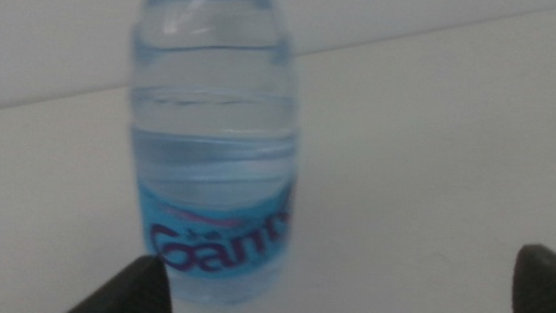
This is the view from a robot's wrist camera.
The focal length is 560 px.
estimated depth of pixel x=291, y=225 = 29 centimeters
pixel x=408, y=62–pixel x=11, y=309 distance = 33 centimeters
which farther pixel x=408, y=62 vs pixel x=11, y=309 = pixel x=408, y=62
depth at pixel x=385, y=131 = 37 centimeters
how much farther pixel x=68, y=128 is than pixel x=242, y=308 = 10 centimeters
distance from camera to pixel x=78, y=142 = 34 centimeters
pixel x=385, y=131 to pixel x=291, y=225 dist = 11 centimeters
